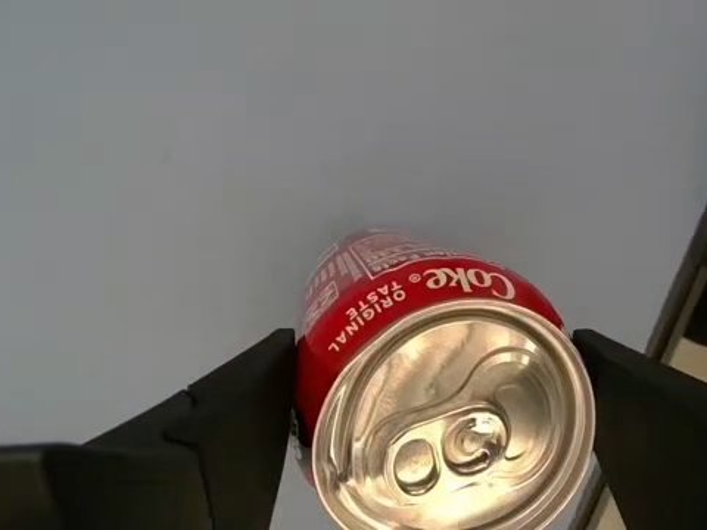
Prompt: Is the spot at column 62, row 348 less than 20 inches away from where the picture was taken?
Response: Yes.

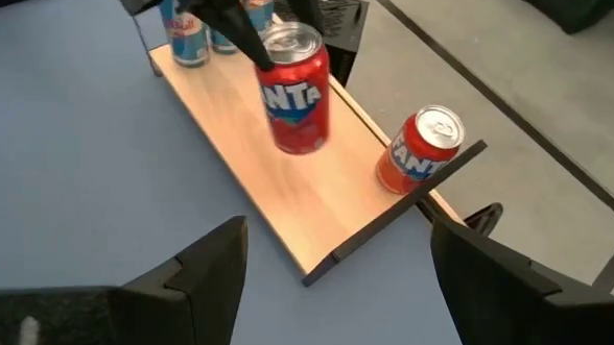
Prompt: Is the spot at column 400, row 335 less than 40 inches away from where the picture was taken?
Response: Yes.

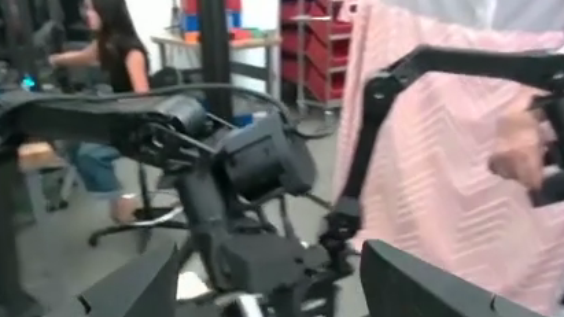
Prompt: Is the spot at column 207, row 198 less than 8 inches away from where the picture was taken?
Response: No.

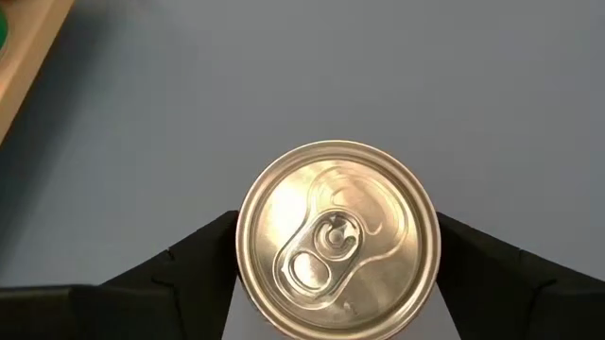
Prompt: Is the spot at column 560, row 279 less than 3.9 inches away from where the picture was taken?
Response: Yes.

